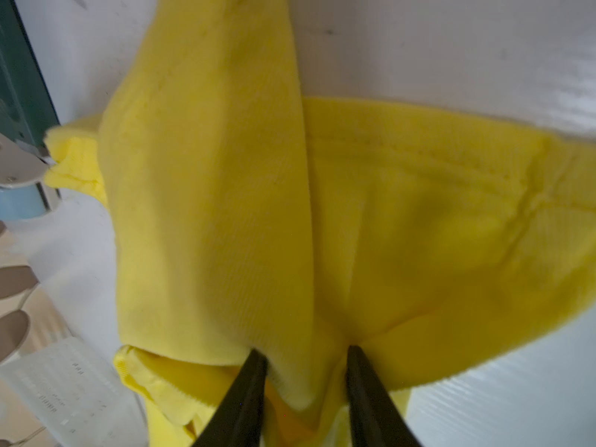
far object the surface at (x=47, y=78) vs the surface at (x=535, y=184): surface at (x=47, y=78)
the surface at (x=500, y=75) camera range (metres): 0.061
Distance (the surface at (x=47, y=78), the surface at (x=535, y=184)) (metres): 0.265
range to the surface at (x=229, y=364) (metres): 0.096
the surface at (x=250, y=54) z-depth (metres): 0.076
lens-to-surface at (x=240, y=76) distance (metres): 0.077
